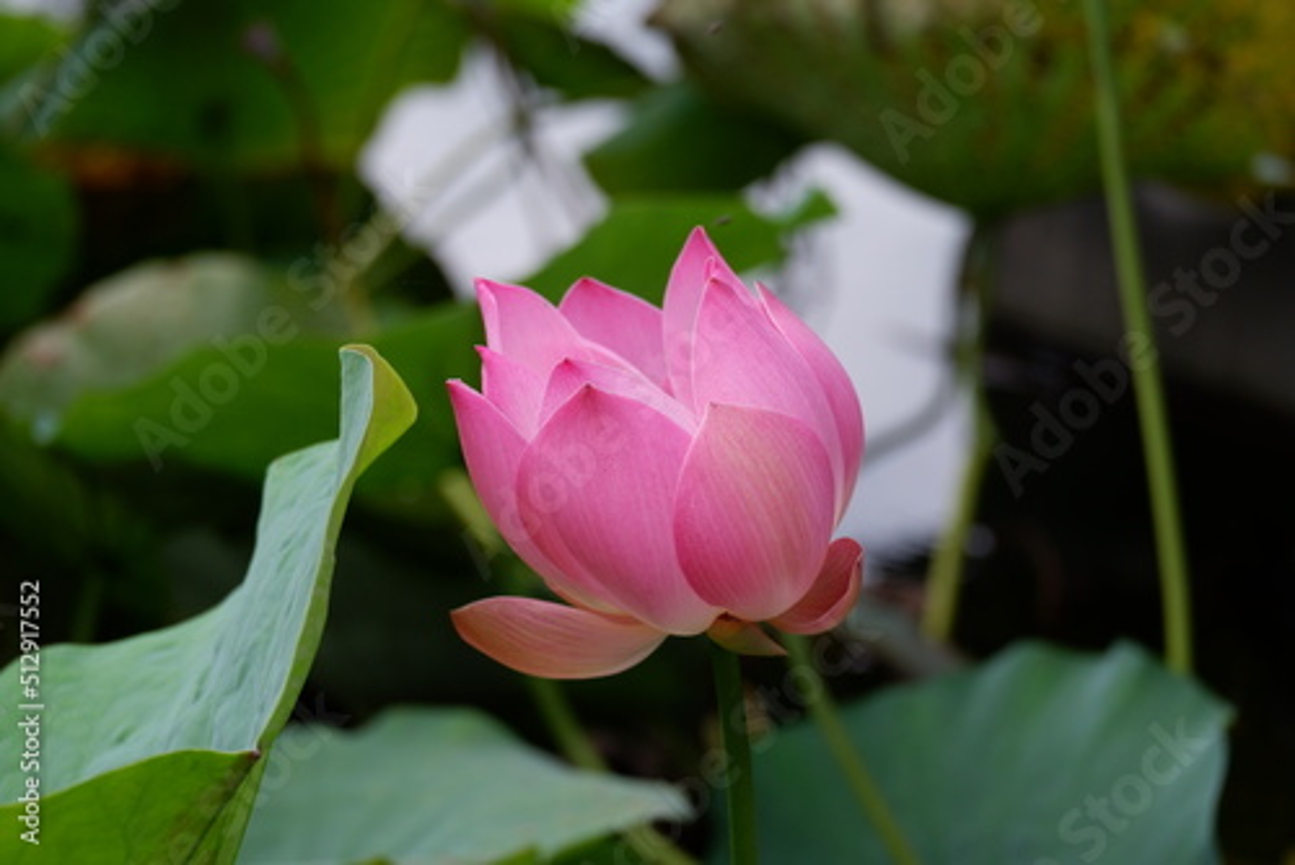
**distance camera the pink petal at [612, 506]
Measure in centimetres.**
77.6 centimetres

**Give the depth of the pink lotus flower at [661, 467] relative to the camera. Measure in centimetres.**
78.1 centimetres

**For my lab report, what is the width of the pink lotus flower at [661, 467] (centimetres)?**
14.7 centimetres

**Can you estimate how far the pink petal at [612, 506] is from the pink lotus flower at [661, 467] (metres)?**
0.021 metres

